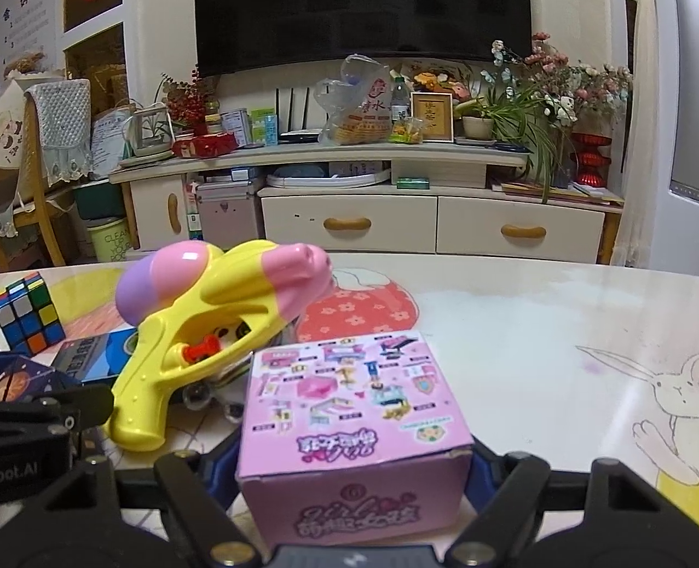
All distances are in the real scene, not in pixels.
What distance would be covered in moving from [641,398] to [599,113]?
1292mm

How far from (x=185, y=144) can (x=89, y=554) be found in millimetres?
1340

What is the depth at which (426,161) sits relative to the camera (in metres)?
1.110

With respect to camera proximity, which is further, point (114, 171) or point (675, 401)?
point (114, 171)

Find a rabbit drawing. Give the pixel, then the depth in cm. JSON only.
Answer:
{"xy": [685, 420], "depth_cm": 15.1}

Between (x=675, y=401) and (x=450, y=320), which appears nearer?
(x=675, y=401)

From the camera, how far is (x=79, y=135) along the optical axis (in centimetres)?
126.5

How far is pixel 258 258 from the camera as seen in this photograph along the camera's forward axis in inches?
6.25

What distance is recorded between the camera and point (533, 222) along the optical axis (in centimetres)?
105.9

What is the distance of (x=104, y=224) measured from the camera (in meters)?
1.338

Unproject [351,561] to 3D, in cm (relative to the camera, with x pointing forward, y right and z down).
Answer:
(4.9, 0.0, 4.0)

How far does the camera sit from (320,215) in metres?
1.159

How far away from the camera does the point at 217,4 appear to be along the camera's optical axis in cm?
117.1

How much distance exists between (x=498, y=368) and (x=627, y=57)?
1491 millimetres

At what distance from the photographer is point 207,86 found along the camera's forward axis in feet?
4.348

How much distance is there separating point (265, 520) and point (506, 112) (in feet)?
4.201

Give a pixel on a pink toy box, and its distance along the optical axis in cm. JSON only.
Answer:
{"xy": [351, 425], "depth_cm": 10.2}

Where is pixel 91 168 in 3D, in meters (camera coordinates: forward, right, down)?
(1.359, -1.034, -0.499)

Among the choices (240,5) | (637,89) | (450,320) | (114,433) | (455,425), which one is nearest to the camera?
(455,425)

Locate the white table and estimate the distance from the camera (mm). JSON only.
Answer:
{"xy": [548, 327], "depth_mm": 239}
